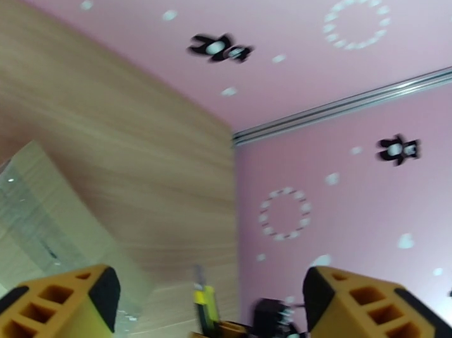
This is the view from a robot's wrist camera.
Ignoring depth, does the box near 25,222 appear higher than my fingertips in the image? yep
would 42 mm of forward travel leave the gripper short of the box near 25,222 yep
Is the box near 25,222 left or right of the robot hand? left
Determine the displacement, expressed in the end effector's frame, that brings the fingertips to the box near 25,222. left: 176 mm, then down: 67 mm, then forward: 86 mm
